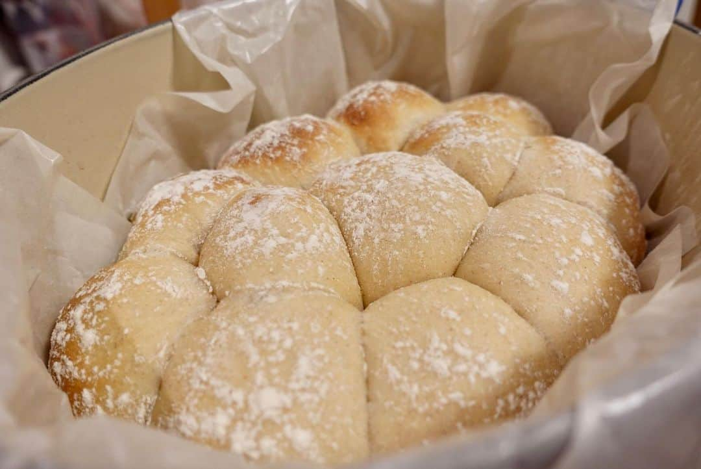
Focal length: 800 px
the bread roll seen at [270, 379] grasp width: 6 centimeters.
